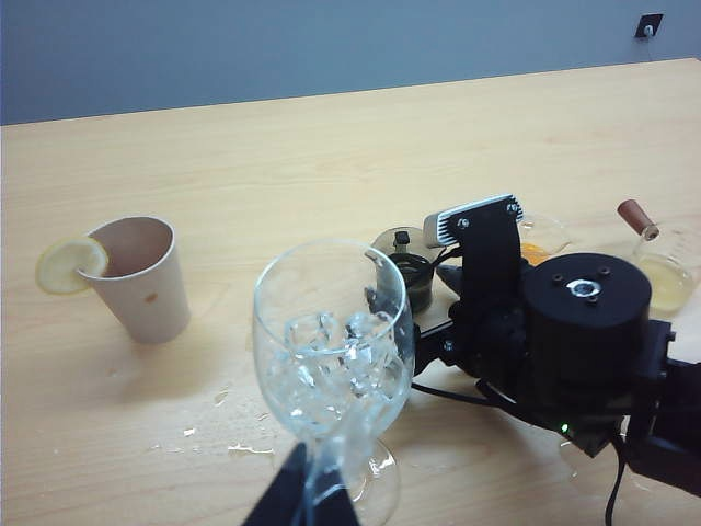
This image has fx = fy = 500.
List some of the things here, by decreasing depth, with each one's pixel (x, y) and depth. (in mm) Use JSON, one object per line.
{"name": "black power outlet", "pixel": [653, 20], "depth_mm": 1730}
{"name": "brown wooden handle", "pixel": [630, 210], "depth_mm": 491}
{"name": "white paper cup", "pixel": [141, 284], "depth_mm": 379}
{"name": "lemon slice", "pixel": [57, 266], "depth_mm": 363}

